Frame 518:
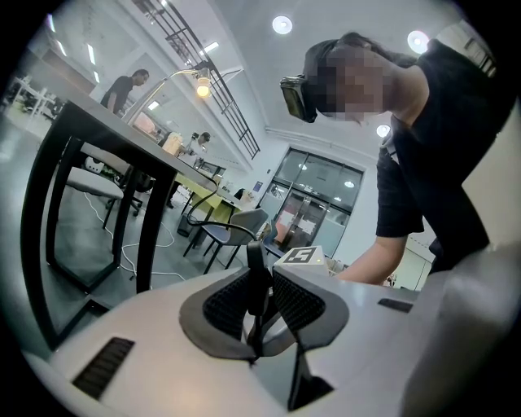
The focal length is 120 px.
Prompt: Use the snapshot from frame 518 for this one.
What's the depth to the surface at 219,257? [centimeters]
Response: 158 centimetres

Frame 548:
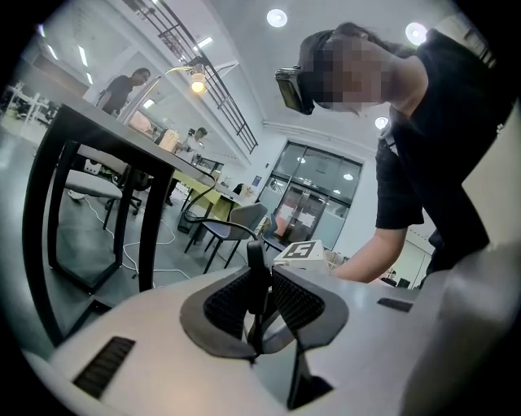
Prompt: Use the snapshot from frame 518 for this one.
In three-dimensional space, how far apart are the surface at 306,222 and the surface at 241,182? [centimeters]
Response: 318 centimetres

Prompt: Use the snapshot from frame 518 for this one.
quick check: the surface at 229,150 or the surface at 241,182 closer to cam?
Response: The surface at 229,150

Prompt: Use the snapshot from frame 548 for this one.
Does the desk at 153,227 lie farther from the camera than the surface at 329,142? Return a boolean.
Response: False

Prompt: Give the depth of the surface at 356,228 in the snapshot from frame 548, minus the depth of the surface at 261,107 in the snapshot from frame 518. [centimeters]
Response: -83 centimetres

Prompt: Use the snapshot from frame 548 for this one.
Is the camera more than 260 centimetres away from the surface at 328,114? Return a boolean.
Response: True

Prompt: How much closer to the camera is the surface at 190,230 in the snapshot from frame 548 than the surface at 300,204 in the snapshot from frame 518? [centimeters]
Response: 295 centimetres

